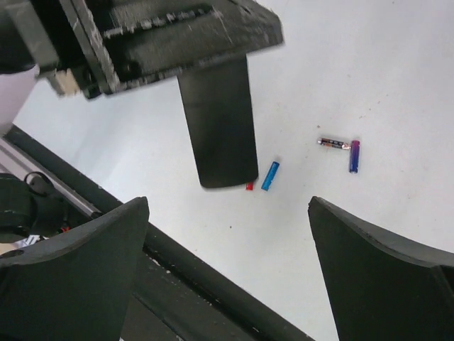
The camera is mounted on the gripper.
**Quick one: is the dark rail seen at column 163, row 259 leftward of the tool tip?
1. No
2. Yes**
2.

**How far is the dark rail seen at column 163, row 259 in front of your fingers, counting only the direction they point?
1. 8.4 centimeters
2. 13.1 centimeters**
1.

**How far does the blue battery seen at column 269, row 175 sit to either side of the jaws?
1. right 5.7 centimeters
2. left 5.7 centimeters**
1.

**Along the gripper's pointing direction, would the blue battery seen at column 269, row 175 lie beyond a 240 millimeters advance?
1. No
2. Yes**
1.

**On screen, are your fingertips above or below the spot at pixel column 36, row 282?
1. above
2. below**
1.

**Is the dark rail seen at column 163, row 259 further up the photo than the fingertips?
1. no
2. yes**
1.

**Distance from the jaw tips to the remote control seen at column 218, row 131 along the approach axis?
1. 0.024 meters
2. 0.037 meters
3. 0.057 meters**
2.

